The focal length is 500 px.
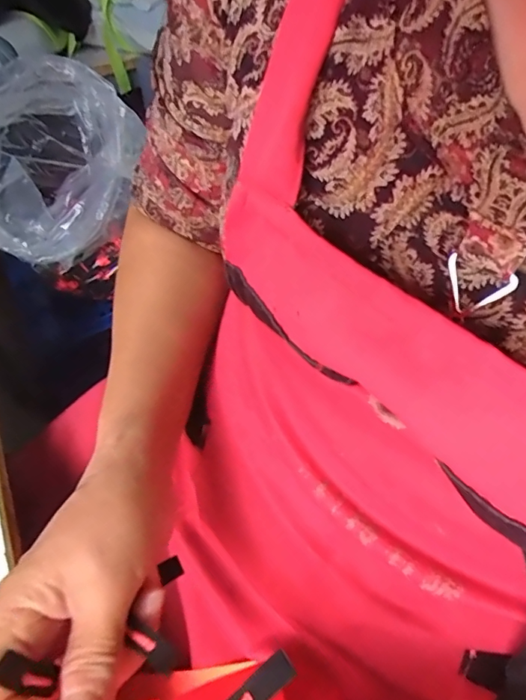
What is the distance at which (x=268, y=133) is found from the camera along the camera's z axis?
0.641 ft

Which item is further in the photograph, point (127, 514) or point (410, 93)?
point (127, 514)

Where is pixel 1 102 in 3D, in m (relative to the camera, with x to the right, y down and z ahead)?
(-0.348, -0.329, 0.649)

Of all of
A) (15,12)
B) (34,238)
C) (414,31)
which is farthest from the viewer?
(15,12)

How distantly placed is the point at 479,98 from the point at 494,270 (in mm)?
58

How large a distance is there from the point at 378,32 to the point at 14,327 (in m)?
0.660

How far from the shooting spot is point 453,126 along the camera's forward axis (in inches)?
6.86

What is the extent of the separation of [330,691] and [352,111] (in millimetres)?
301

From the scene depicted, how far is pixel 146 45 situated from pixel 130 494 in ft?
4.015

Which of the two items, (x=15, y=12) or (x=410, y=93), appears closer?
(x=410, y=93)

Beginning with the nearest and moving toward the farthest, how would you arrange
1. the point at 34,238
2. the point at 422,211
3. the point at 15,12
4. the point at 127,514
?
the point at 422,211 < the point at 127,514 < the point at 34,238 < the point at 15,12

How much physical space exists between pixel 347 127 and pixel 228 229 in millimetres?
69

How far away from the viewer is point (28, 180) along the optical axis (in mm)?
649

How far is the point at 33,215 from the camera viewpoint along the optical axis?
64.7 cm

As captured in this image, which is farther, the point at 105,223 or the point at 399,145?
the point at 105,223

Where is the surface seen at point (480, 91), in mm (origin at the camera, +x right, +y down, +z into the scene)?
(73, -87, 167)

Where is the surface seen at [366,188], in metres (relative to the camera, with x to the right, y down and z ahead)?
(0.041, -0.064, 0.196)

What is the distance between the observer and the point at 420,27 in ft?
0.552

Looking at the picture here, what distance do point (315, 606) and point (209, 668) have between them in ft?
0.371

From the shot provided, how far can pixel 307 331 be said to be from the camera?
0.200m

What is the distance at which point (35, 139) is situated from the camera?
711mm

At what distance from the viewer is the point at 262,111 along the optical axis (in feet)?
0.648

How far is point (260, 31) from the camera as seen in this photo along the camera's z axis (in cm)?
19.5
